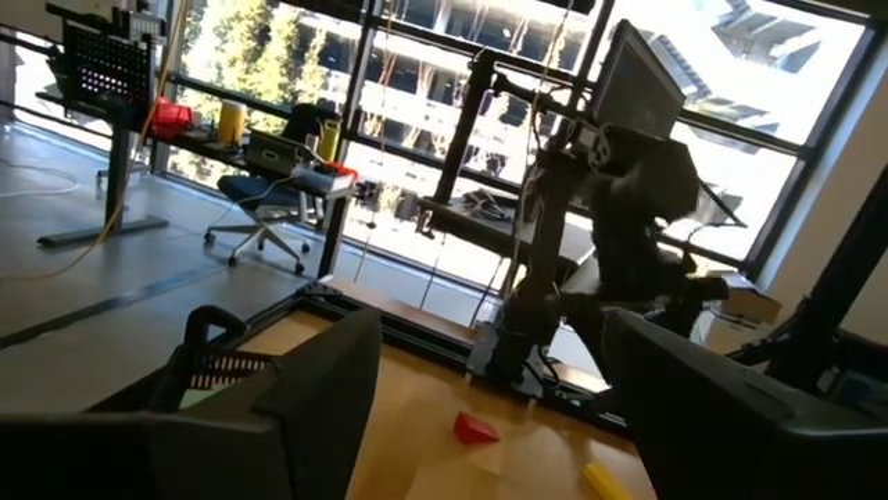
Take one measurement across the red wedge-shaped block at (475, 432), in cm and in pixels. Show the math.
Physical size ≈ 6.1 cm
Opposite edges: (454, 422), (494, 442)
Size in the image = √((494 − 454)² + (442 − 422)²) = 45 px
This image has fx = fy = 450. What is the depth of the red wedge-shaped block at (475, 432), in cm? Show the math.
Distance = focal length × physical size / size in the image = 450 × 6.1 / 45 = 61.0 cm
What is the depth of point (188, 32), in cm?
355.6
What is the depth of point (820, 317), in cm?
60.2
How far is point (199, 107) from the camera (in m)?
3.644
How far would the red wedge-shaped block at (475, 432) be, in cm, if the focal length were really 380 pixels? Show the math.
Distance = focal length × physical size / size in the image = 380 × 6.1 / 45 = 51.5 cm
